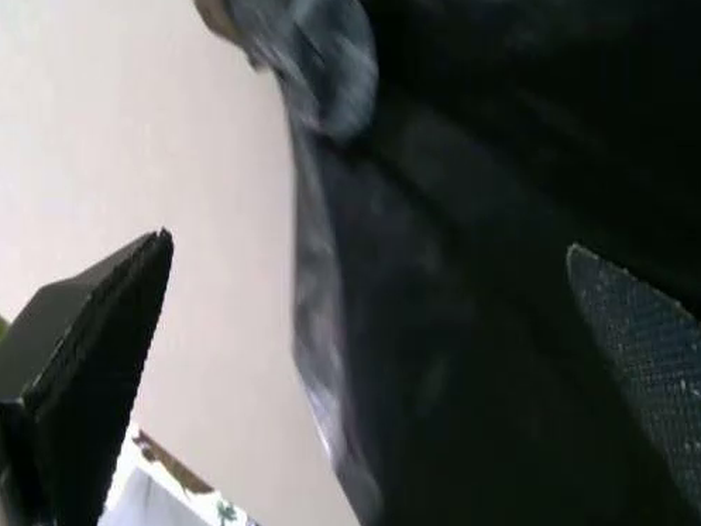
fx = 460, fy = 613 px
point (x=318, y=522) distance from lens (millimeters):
566
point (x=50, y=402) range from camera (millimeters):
68
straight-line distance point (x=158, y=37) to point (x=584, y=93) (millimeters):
258
